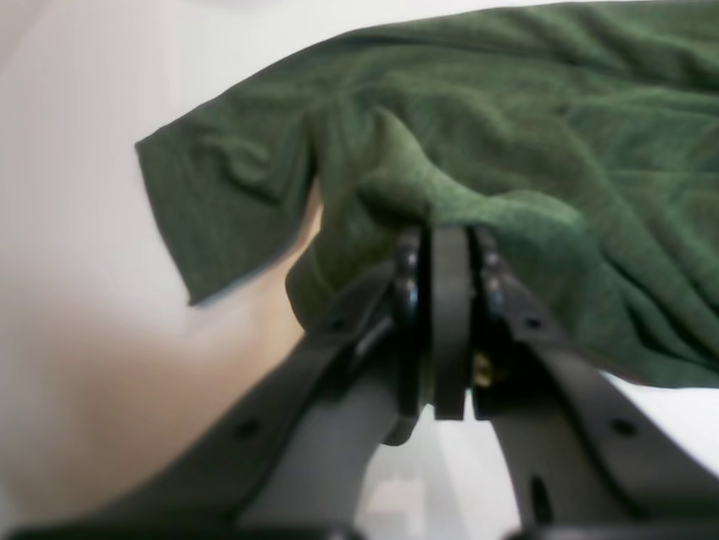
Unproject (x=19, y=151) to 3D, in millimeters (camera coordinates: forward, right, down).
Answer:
(319, -203, -72)

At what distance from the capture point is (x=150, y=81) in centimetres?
29.6

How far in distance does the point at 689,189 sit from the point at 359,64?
177mm

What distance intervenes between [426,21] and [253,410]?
23.8cm

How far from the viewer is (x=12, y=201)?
31.3 centimetres

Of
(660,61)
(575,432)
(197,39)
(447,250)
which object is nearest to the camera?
(575,432)

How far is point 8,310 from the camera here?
0.977ft

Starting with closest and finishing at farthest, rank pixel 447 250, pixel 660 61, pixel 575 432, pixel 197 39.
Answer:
pixel 575 432 < pixel 447 250 < pixel 660 61 < pixel 197 39

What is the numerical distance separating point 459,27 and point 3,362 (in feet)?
1.017

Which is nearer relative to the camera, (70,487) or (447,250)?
(447,250)

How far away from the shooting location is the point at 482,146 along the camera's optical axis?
219mm

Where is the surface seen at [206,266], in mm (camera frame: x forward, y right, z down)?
(252, -76, -2)

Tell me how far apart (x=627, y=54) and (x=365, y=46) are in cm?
13.7

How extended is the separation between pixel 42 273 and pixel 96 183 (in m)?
0.059

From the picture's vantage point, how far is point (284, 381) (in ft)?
0.242

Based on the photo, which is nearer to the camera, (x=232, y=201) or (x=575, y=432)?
(x=575, y=432)

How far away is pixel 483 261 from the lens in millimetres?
99

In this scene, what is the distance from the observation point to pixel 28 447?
0.274 m

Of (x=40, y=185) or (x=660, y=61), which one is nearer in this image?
(x=660, y=61)

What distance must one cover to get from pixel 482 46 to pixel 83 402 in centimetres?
28.3

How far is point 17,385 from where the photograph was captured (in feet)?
0.935

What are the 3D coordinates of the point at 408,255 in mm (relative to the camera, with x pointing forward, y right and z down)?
(105, 11, -3)

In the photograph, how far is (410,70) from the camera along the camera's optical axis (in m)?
0.243
